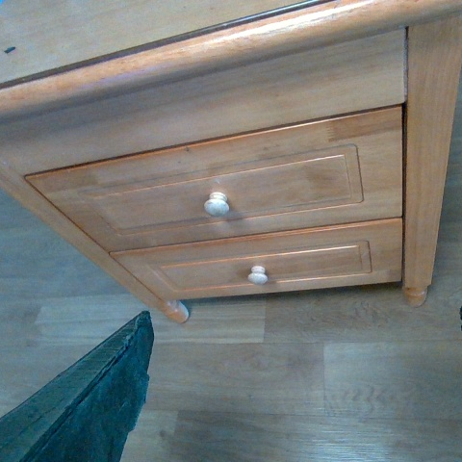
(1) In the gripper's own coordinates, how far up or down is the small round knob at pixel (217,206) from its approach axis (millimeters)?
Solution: 98 mm down.
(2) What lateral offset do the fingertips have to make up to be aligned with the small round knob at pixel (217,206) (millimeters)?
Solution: 62 mm to the left.
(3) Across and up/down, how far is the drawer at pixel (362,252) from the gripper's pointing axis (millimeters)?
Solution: 106 mm to the right, 188 mm down.
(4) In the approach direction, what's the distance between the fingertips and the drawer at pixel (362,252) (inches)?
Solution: ~12.9 in.
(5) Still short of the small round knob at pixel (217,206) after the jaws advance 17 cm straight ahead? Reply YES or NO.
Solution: YES.
